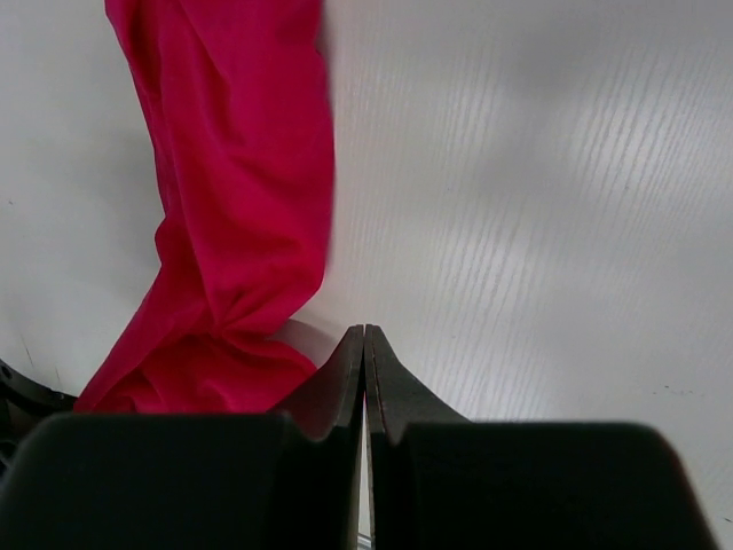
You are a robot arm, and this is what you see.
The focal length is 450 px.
[INFO] depth of the spot at pixel (60,235): 39.9 centimeters
[INFO] the spot at pixel (625,328) depth value: 25.7 centimeters
[INFO] the spot at pixel (412,28) camera depth: 23.5 centimeters
[INFO] depth to the spot at pixel (404,22): 23.5 centimeters
[INFO] camera-nearest of the spot at pixel (376,313) and the spot at pixel (242,85): The spot at pixel (242,85)
[INFO] point-to-point distance the spot at pixel (404,22)–the spot at pixel (47,131): 29.8 centimeters
[INFO] depth to the spot at pixel (47,131): 35.4 centimeters
